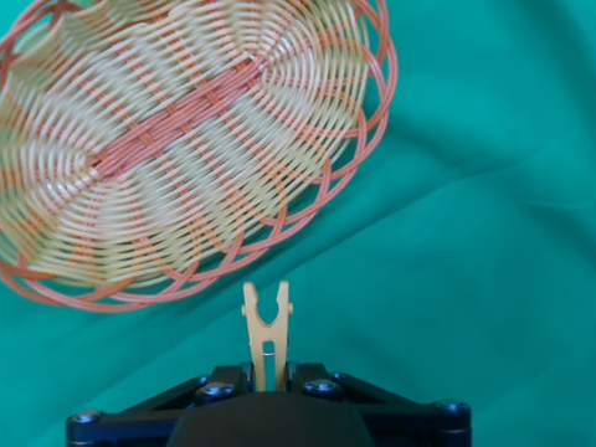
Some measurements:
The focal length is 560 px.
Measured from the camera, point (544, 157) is 15.5 inches away.
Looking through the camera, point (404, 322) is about 14.8 inches away.
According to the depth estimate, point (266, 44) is 11.3 inches from the camera.
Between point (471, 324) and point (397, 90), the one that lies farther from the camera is point (471, 324).
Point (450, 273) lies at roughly 15.1 inches from the camera.
